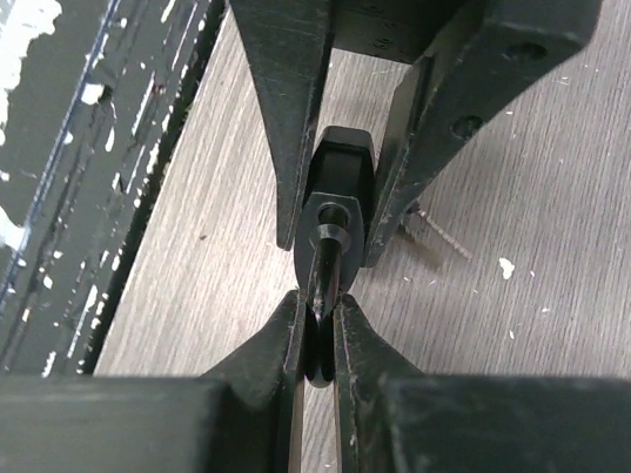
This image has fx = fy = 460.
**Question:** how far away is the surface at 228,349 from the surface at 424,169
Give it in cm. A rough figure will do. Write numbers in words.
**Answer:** Fifteen centimetres.

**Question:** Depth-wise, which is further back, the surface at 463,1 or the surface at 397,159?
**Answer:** The surface at 397,159.

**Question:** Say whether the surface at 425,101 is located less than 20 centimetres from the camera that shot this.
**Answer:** Yep.

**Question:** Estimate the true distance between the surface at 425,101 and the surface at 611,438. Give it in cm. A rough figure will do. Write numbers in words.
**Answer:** Ten centimetres.

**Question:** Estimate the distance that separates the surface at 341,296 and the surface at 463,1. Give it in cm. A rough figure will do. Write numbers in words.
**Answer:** Eight centimetres.

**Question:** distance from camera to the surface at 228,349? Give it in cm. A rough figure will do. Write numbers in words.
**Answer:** Twenty-four centimetres.

